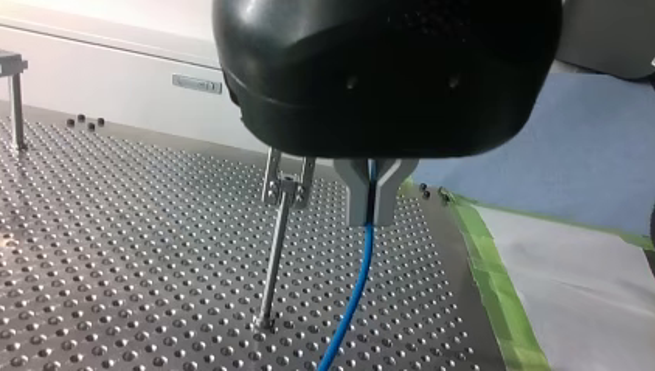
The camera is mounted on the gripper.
depth at the spot at pixel x=38, y=103 ... 119.2 cm
dist the spot at pixel x=38, y=103 to the spot at pixel x=64, y=56 ... 14.4 cm
the spot at pixel x=430, y=306 depth estimate ... 43.6 cm
the spot at pixel x=634, y=286 z-depth ... 61.4 cm
